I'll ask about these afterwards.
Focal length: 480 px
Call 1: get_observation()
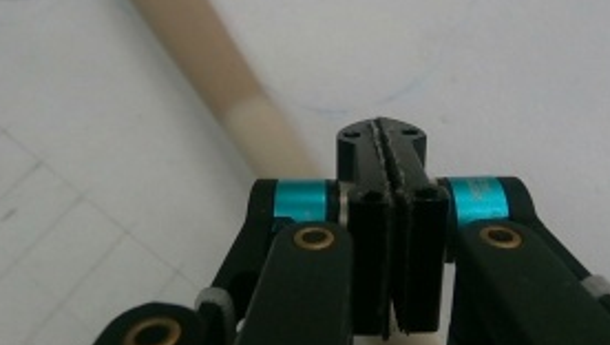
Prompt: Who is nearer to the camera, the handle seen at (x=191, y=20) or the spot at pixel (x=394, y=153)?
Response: spot at pixel (x=394, y=153)

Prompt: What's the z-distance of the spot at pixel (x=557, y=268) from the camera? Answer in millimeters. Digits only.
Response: 61

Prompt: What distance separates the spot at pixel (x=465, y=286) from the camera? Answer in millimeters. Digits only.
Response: 69

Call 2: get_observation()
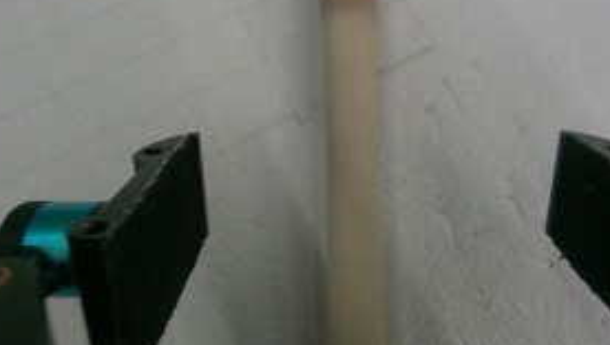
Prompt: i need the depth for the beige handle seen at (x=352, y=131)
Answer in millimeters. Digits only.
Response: 136

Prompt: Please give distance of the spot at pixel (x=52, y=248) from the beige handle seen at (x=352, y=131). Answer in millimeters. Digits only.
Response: 83

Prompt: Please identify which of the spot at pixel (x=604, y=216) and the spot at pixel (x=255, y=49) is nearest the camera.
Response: spot at pixel (x=604, y=216)

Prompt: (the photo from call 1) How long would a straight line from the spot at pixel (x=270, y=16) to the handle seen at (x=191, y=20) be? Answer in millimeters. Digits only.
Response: 28

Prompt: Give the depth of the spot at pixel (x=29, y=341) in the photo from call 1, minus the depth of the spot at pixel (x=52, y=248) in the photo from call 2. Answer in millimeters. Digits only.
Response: 49

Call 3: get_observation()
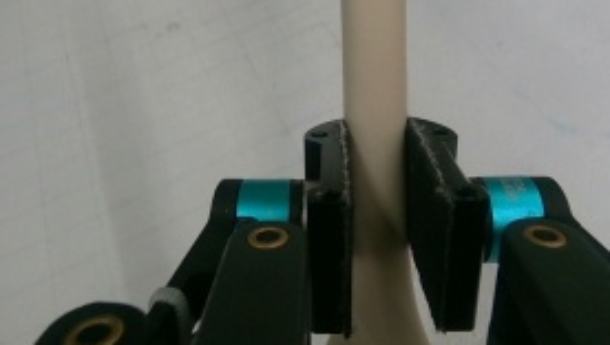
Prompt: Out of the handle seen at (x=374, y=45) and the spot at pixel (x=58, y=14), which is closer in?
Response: handle seen at (x=374, y=45)

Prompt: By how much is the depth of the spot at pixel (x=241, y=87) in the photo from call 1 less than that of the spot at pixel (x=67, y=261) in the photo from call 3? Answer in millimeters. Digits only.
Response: 69

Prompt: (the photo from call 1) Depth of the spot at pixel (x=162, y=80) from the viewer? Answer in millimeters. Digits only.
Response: 157

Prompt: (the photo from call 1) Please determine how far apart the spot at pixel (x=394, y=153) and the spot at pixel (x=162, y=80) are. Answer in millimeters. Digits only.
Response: 99

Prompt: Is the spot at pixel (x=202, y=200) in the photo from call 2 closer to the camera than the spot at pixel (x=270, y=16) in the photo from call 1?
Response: Yes.

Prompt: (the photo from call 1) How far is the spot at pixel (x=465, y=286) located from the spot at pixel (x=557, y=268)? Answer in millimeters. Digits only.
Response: 13

